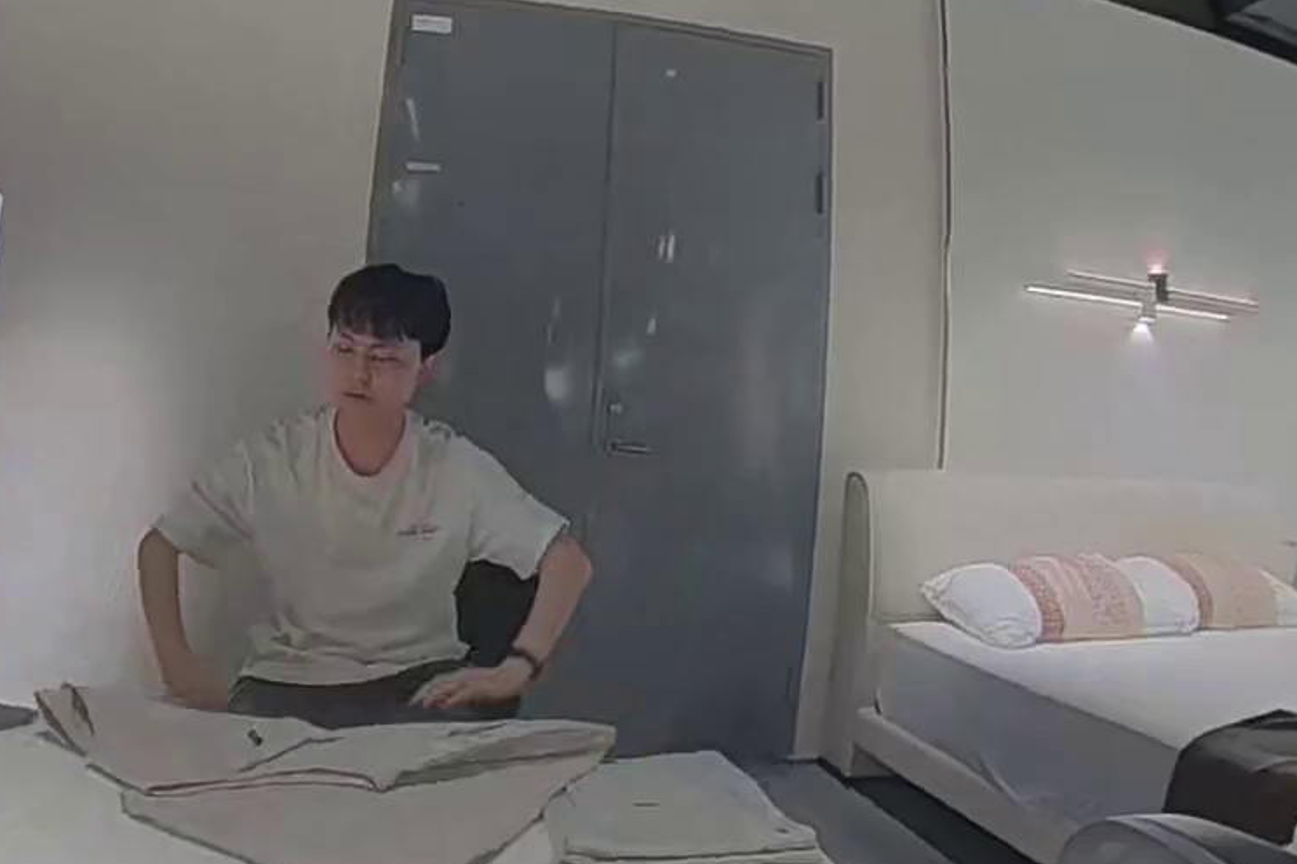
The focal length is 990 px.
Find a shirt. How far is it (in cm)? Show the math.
Location: (361, 556)
Edges: (242, 668), (447, 429)
Apparent size = sqrt((447 - 242)^2 + (668 - 429)^2) = 315 px
True size: about 55.2 cm
Depth = focal length * true size / apparent size = 990 * 55.2 / 315 = 173.5 cm
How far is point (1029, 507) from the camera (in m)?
2.83
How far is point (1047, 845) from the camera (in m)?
1.72
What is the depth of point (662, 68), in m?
3.06
